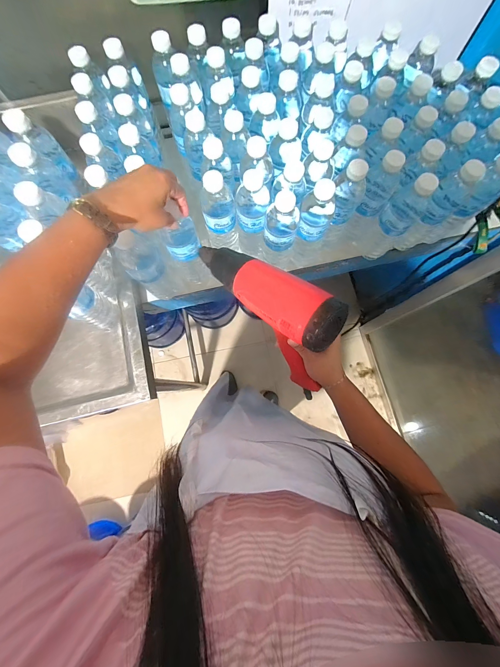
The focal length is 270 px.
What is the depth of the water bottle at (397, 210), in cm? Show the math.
Edges: (431, 172), (369, 258)
Physical span ≈ 19.9 cm
Span in the image = √((431 - 369)² + (258 - 172)²) = 106 px
Depth = focal length · physical span / span in the image = 270 · 19.9 / 106 = 50.7 cm
